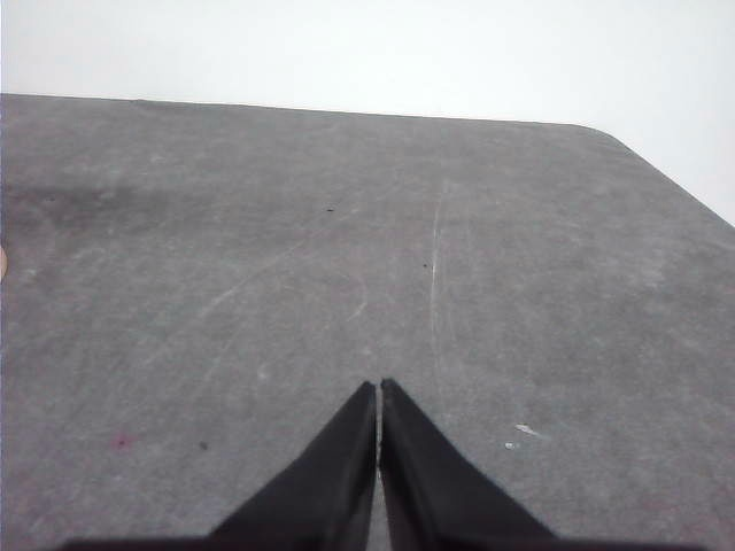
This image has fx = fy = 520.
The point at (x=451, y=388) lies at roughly 284 millimetres from the camera.
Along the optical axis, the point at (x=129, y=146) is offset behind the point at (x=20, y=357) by 257 millimetres.
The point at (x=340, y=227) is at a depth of 426 millimetres.
